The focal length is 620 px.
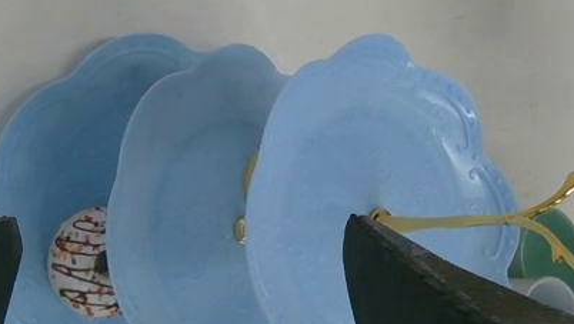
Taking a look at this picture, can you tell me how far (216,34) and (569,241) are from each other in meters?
0.386

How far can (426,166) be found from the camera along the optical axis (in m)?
0.277

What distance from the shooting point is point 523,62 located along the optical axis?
0.673 meters

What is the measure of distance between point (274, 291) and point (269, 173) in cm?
4.2

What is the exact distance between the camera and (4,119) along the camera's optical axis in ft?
1.180

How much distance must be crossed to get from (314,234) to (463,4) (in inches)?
17.62

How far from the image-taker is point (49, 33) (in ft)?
1.242

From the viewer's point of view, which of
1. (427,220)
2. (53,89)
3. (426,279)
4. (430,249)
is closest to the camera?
(426,279)

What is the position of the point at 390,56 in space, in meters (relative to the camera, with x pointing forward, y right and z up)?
(0.261, 0.041, 0.043)

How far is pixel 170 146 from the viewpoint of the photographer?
310mm

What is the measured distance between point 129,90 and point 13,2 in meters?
0.091

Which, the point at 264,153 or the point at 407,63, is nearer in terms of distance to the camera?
the point at 264,153

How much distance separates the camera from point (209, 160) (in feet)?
1.072

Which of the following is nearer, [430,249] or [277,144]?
[277,144]

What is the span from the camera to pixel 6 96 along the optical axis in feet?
1.182

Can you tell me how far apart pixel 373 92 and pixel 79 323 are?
23.7 cm

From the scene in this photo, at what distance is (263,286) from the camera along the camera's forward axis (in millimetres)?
220

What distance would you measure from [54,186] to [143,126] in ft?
0.351

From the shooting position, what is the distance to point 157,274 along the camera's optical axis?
29.5 cm

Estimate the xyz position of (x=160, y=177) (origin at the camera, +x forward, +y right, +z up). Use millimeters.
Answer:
(306, -64, -8)

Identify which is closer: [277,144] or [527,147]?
[277,144]

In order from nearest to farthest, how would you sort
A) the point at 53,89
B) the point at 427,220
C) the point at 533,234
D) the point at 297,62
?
the point at 427,220 → the point at 53,89 → the point at 297,62 → the point at 533,234

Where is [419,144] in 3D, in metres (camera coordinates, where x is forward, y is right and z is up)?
(0.273, 0.054, 0.007)
